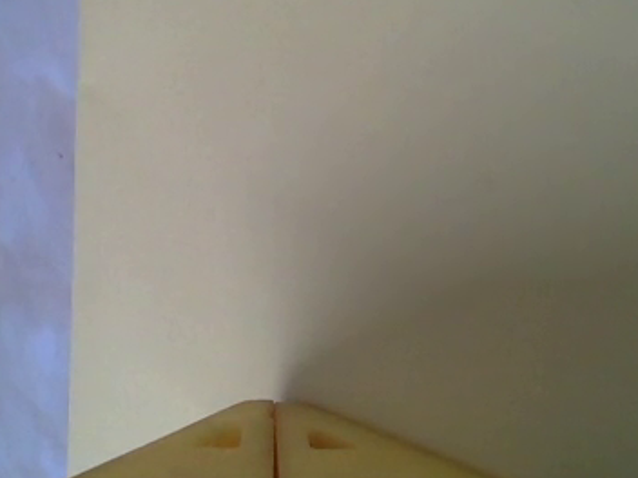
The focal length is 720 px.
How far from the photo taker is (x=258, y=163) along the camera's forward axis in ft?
0.289

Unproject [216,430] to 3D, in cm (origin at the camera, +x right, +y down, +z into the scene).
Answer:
(-1.2, 2.2, 8.4)

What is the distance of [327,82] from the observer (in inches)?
3.08

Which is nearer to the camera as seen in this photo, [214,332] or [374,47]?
[374,47]

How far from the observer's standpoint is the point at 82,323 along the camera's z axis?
0.408ft

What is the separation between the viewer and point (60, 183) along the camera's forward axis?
0.119m

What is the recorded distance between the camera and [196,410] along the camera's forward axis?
0.109m

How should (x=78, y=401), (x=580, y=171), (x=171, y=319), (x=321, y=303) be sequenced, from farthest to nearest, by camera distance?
(x=78, y=401), (x=171, y=319), (x=321, y=303), (x=580, y=171)

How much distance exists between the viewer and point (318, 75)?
79 mm

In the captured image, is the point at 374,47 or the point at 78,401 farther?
the point at 78,401

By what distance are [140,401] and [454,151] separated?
0.073 meters

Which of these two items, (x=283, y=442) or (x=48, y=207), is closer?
(x=283, y=442)

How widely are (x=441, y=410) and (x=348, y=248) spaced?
20 mm

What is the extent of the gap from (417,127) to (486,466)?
0.036 meters

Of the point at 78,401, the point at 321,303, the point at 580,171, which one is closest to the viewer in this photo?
the point at 580,171

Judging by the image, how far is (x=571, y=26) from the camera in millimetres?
61

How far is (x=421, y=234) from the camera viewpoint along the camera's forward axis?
0.248ft

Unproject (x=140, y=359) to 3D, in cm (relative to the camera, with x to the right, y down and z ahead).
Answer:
(-2.9, 1.9, 11.5)

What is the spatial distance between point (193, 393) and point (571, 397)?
0.189ft

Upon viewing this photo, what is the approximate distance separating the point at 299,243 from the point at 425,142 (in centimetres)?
2.2

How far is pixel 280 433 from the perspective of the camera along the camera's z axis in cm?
8.3

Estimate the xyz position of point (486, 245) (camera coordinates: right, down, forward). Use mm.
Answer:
(16, 0, 71)

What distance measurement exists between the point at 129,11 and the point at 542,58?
0.060 meters
